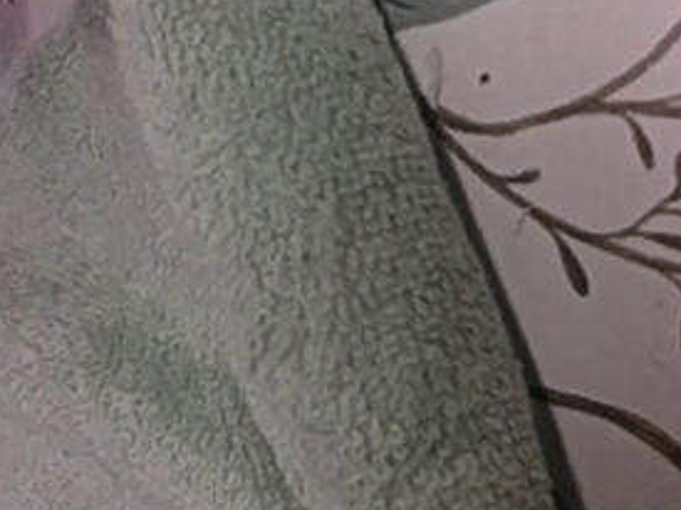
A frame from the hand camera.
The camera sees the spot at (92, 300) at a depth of 140 millimetres.
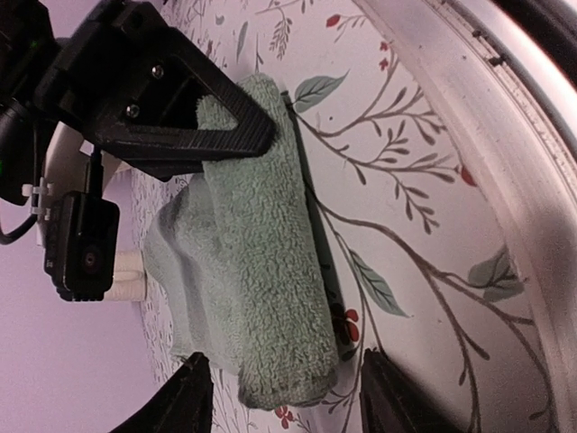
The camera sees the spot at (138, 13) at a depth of 108 millimetres.
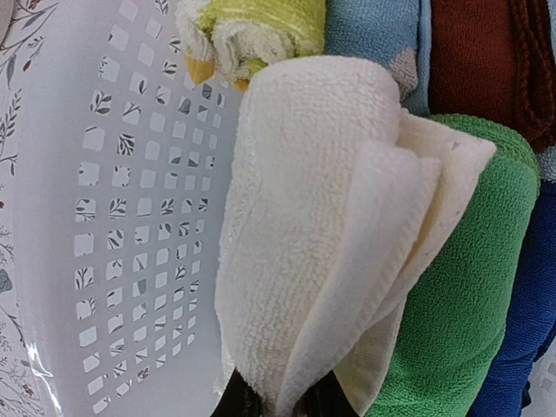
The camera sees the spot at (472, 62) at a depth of 92 millimetres.
